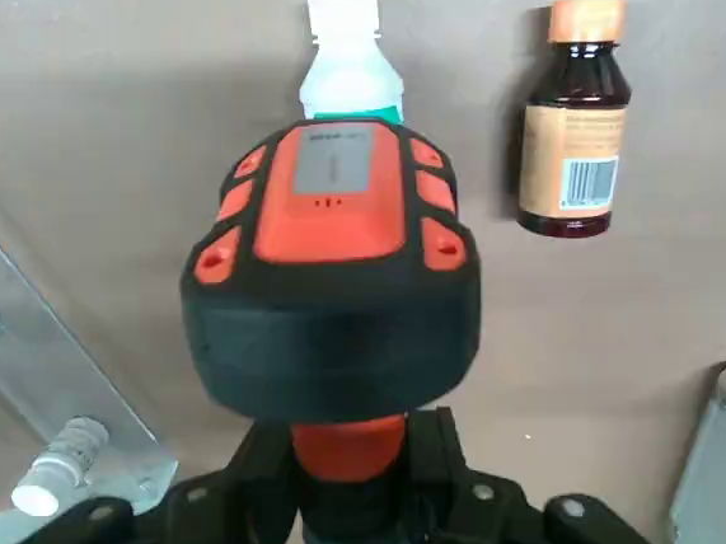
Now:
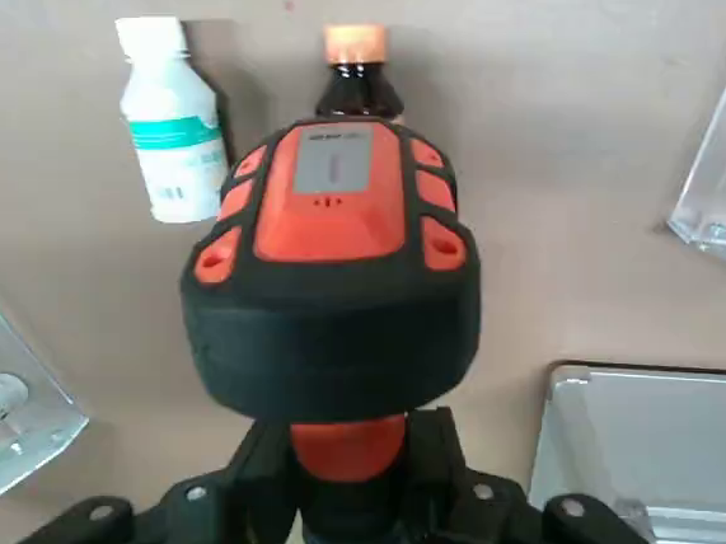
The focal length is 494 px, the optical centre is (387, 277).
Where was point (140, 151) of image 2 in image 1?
hidden
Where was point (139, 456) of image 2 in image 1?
hidden
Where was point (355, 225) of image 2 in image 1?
moved
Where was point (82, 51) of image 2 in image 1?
[228, 34]
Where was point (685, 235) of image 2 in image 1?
out of view
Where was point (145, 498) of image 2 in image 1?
out of view
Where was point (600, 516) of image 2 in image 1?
on the gripper
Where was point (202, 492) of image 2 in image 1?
on the gripper
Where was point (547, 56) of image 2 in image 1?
out of view
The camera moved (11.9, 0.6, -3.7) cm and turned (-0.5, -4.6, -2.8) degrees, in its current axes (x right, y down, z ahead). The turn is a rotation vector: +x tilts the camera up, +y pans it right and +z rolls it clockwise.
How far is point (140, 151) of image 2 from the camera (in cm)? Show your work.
Same point in image 1: hidden, so can't triangulate
Depth by eye: about 25.2 cm
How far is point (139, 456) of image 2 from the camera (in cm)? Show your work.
Same point in image 1: hidden, so can't triangulate
Depth by eye: about 42.6 cm
